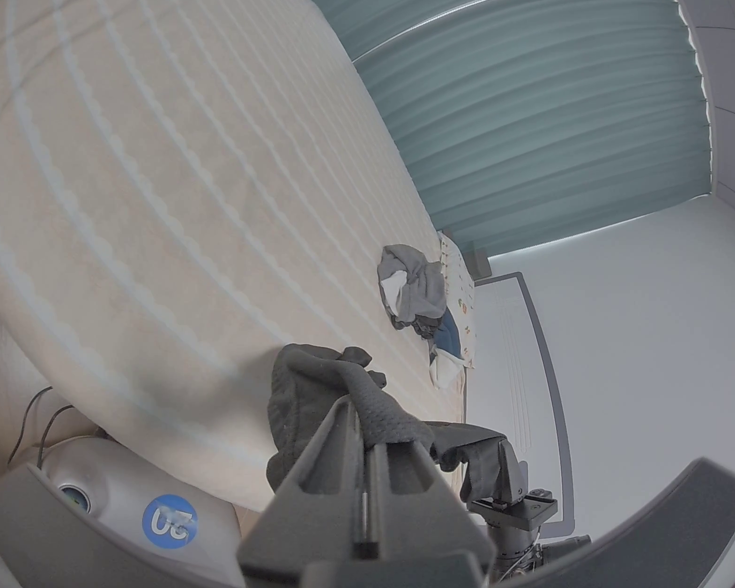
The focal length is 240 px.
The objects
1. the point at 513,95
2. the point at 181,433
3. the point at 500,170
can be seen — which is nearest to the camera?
the point at 181,433

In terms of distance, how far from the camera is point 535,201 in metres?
1.450

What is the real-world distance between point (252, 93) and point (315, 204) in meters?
0.247

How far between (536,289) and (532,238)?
0.528 metres

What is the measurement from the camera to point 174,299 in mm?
202

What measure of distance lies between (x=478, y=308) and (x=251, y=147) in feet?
4.856

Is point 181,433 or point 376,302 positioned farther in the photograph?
point 376,302

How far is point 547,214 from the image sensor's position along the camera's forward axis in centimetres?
147.9

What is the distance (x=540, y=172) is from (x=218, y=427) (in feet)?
6.428

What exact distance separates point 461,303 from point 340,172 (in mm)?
805

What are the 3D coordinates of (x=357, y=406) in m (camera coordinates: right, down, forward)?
(-0.004, 0.042, 0.087)

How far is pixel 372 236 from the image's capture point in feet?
2.079

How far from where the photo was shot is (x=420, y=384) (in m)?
0.707

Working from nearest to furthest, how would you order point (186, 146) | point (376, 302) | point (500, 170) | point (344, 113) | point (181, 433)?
point (181, 433) < point (186, 146) < point (376, 302) < point (344, 113) < point (500, 170)

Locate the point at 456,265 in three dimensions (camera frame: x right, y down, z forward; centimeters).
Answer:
(48.8, -15.5, 128.9)

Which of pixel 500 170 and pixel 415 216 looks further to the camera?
pixel 500 170

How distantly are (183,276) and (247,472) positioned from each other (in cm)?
23.1

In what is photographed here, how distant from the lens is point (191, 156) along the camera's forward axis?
23.0cm

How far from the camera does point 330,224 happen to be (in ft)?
1.552

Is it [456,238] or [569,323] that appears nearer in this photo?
[569,323]

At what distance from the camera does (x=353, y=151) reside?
0.655 meters

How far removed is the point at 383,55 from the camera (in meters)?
1.073

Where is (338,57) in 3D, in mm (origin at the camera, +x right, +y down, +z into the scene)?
(-124, -1035, 775)
